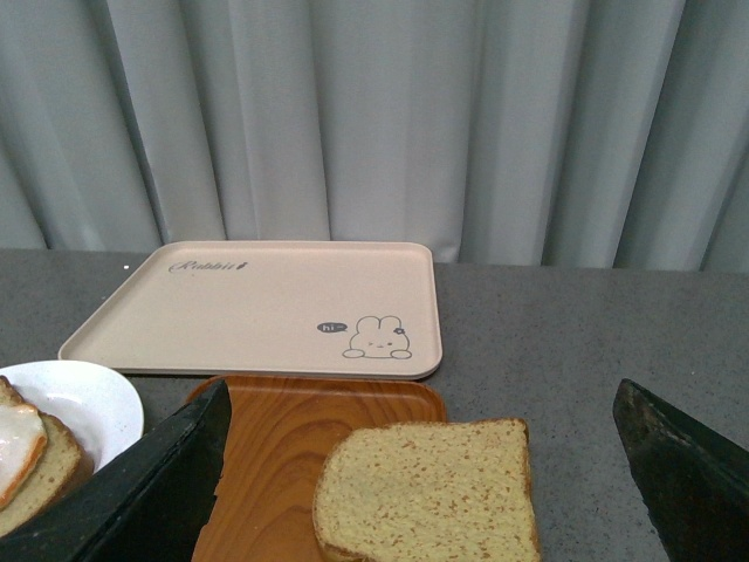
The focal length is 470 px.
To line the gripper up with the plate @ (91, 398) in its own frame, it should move 0.246 m left and 0.205 m down.
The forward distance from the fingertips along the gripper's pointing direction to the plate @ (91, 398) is 0.211 m.
